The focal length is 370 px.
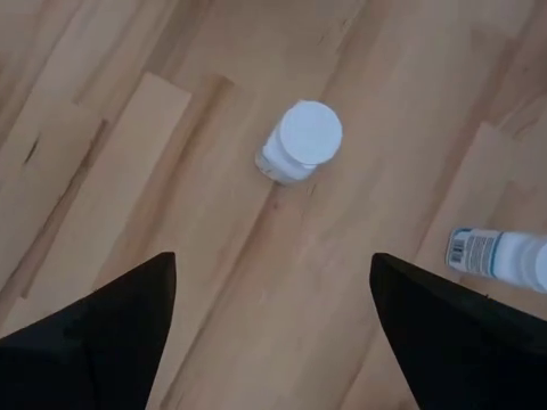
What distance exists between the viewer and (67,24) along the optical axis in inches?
11.10

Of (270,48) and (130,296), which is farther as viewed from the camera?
(270,48)

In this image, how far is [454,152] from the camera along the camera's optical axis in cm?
33.6

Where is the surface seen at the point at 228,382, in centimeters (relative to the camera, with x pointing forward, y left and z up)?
(30.1, 3.8, -14.7)

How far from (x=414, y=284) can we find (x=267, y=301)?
232mm

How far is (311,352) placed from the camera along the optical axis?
31.3 centimetres

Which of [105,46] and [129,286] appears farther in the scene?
[105,46]

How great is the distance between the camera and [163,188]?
0.29 m

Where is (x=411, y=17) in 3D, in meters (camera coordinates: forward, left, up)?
(0.331, -0.120, 0.163)

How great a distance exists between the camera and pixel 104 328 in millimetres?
61

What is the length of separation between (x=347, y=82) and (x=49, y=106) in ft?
0.80

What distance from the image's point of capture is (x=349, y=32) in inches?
12.63

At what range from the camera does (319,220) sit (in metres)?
0.32

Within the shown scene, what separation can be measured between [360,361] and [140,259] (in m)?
0.20

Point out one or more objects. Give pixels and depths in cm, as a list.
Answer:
- white-capped bottle (301, 142): 22.7 cm

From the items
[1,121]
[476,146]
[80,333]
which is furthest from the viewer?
[476,146]

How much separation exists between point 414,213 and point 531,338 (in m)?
0.28

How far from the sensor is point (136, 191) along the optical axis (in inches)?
11.41
